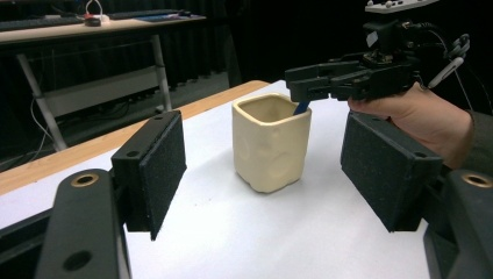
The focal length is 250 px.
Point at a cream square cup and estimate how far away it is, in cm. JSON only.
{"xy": [271, 131], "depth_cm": 28.1}
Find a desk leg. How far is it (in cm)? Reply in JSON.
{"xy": [57, 134], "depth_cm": 145.5}
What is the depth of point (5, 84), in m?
1.339
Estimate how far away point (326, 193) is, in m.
0.338
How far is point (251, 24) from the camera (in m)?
1.344
